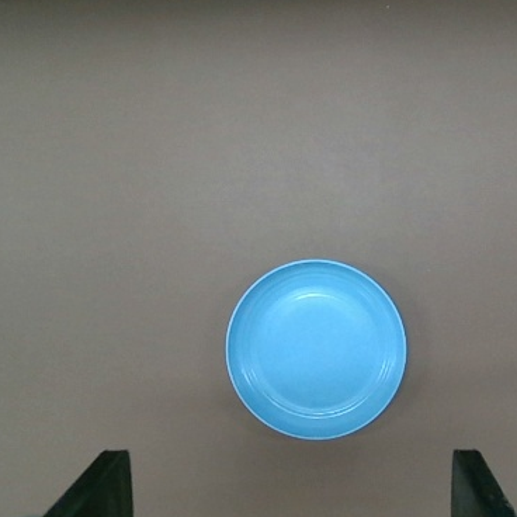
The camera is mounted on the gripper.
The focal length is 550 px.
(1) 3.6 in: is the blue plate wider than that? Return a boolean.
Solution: True
